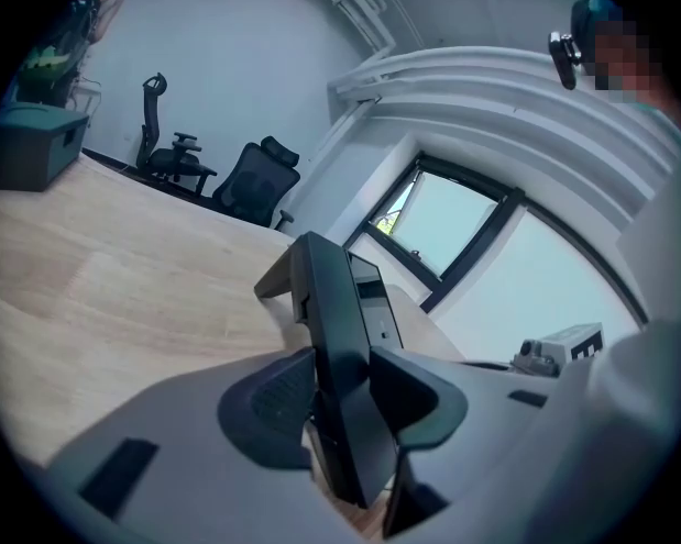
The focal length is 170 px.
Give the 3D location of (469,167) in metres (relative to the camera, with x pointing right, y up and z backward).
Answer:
(0.969, 0.780, -0.932)

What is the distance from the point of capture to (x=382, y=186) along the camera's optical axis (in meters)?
1.286

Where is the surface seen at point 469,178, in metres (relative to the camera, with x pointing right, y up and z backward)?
(0.939, 0.676, -0.930)

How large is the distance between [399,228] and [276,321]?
62.21 inches

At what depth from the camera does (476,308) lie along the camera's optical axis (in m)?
0.850

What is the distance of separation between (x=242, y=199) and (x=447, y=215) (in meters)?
1.582

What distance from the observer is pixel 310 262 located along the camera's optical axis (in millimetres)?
109

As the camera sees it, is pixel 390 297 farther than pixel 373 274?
Yes

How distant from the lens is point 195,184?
1.316 metres

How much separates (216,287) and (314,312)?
0.106m

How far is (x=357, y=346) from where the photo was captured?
10.8 cm

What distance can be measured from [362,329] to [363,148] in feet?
5.649

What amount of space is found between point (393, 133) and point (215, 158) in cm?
174.4

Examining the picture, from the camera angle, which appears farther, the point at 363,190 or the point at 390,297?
the point at 363,190

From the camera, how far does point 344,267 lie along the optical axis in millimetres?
135

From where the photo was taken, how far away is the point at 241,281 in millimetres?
169

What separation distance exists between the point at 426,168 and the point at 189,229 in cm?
158.8

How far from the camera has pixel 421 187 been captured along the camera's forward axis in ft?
4.380

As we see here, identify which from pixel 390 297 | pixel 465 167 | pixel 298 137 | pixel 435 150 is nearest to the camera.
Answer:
pixel 390 297

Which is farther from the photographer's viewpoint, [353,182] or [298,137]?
[298,137]

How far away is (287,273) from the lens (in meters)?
0.137

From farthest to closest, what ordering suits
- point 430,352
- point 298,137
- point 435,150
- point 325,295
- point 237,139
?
point 298,137 → point 237,139 → point 435,150 → point 430,352 → point 325,295

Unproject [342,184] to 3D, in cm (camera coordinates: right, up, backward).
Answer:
(2.0, 79.3, -138.4)
